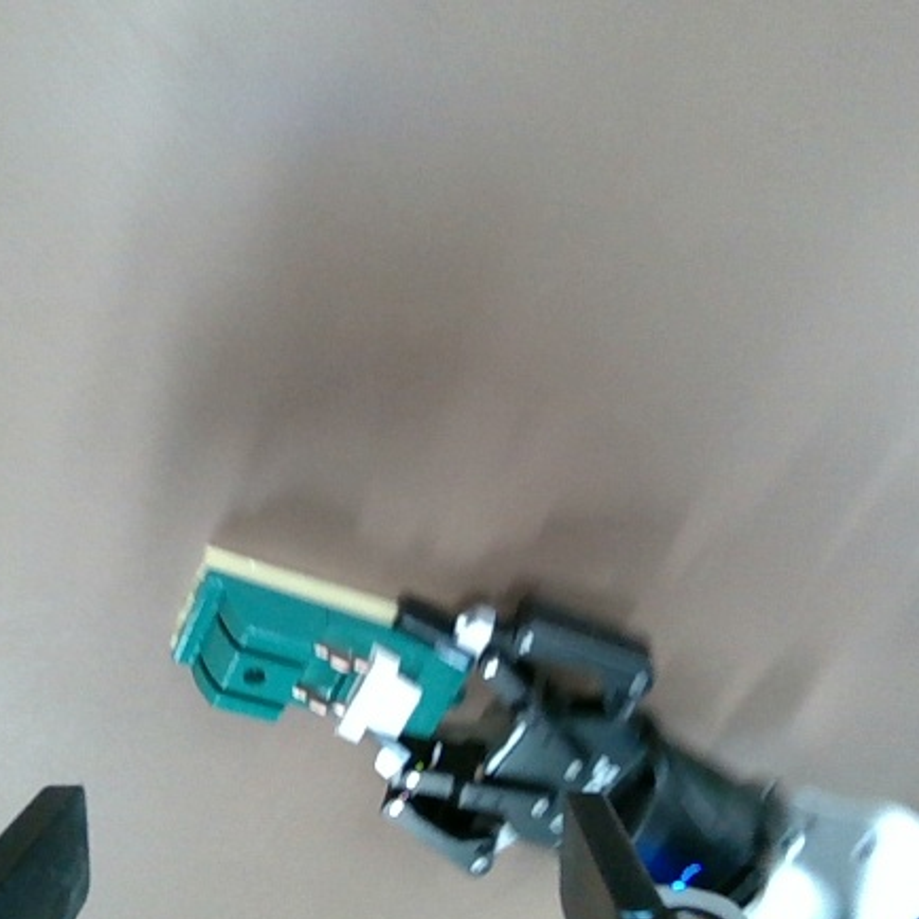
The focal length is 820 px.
The side-to-side move that centers the gripper on the load switch at (286, 642) is 2.5 cm to the left.
Moving straight along its axis, the tool tip reaches the level of the load switch at (286, 642) after 14.8 cm.
